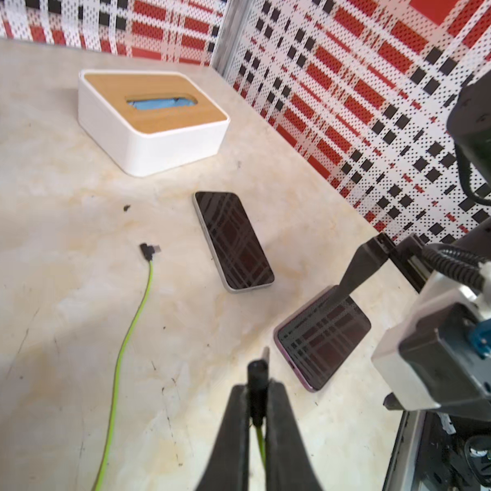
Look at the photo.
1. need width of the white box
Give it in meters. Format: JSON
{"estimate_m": 0.200}
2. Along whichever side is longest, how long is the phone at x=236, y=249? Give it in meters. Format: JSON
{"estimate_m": 0.145}
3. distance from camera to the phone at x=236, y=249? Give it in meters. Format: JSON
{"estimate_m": 0.352}
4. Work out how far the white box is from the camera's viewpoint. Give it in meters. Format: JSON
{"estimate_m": 0.339}
